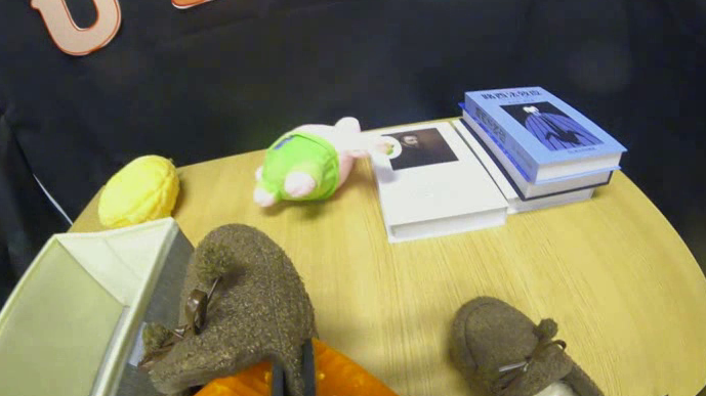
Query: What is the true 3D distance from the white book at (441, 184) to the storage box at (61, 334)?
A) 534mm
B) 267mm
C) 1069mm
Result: A) 534mm
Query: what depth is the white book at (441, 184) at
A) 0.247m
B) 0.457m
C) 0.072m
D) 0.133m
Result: B) 0.457m
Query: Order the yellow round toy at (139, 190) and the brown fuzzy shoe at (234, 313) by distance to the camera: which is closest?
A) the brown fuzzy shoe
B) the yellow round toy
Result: A) the brown fuzzy shoe
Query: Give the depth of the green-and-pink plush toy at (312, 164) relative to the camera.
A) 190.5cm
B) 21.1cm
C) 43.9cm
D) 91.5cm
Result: C) 43.9cm
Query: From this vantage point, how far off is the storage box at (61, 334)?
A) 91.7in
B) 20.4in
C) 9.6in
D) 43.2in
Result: C) 9.6in
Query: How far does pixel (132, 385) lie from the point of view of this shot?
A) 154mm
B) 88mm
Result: A) 154mm
